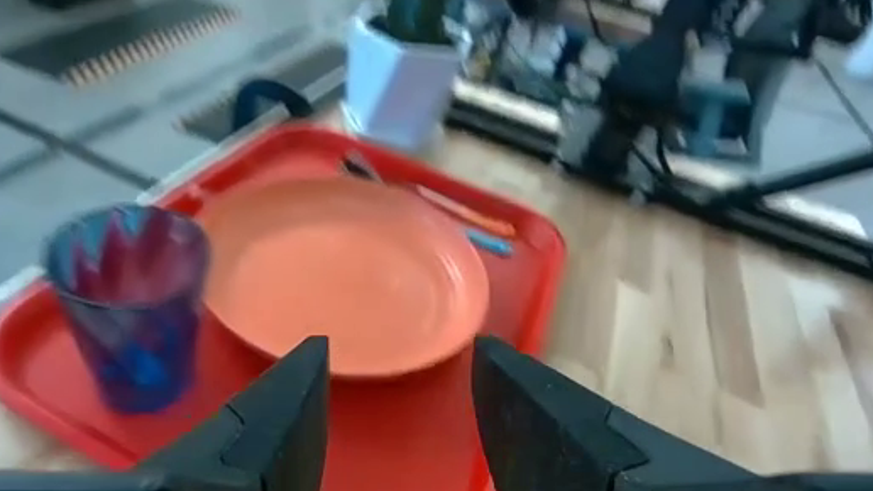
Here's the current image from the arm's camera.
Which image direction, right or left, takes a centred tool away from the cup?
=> Right
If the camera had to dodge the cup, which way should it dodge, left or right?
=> Right
